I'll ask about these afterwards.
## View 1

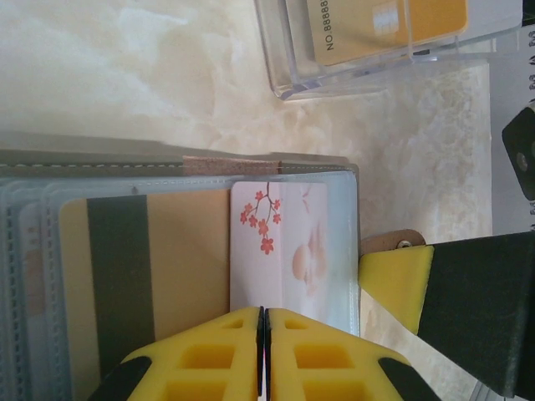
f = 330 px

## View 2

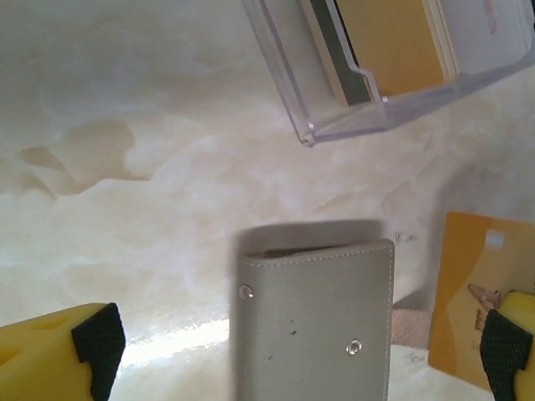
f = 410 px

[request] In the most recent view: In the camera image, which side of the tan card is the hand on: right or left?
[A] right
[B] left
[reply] B
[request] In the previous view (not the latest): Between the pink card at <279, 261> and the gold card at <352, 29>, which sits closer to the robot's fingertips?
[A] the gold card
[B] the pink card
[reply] B
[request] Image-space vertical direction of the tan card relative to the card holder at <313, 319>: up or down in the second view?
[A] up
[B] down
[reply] A
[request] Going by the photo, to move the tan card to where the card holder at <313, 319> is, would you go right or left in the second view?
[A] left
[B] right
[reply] A
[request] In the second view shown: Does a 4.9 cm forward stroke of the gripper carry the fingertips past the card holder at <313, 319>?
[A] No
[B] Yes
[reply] A
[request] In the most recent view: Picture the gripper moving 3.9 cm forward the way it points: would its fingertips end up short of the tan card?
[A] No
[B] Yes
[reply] B
